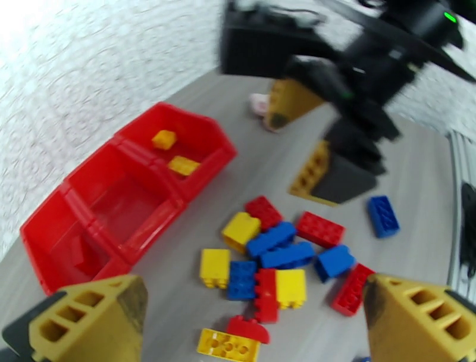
Going straight to the yellow brick at x=243, y=227 from the blue brick at x=385, y=225, does the wrist move toward the image's right or left side?
Left.

Facing the camera, which way do I nudge the yellow brick at x=243, y=227 so it gets nearer the blue brick at x=385, y=225, my right or left?
Left.

